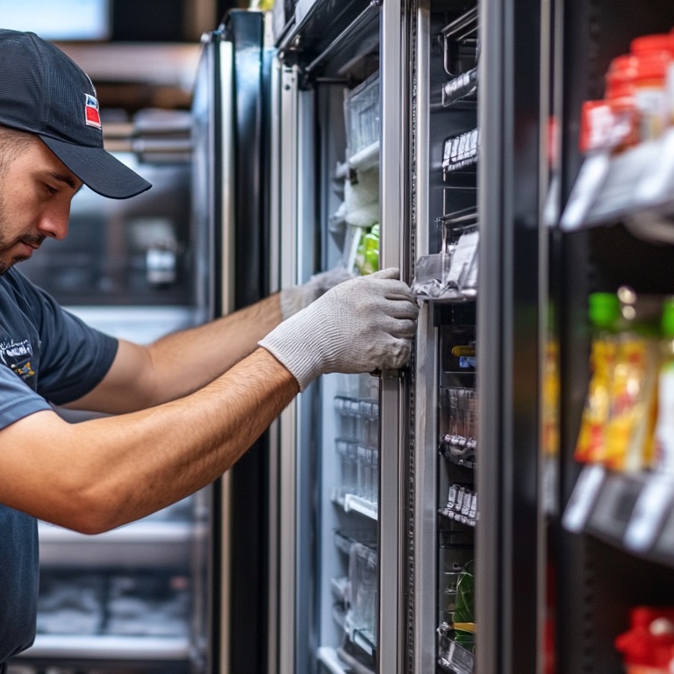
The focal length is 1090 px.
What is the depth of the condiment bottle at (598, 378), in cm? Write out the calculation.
Edge pixels: (606, 292), (590, 464)
Real size ≈ 18.2 cm
Size in pixels = √((606 − 590)² + (464 − 292)²) = 173 px
Depth = focal length × real size ÷ size in pixels = 1090 × 18.2 ÷ 173 = 114.7 cm
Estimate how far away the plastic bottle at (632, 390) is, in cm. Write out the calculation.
Edge pixels: (645, 295), (626, 472)
Real size ≈ 17.7 cm
Size in pixels = √((645 − 626)² + (472 − 295)²) = 178 px
Depth = focal length × real size ÷ size in pixels = 1090 × 17.7 ÷ 178 = 108.4 cm
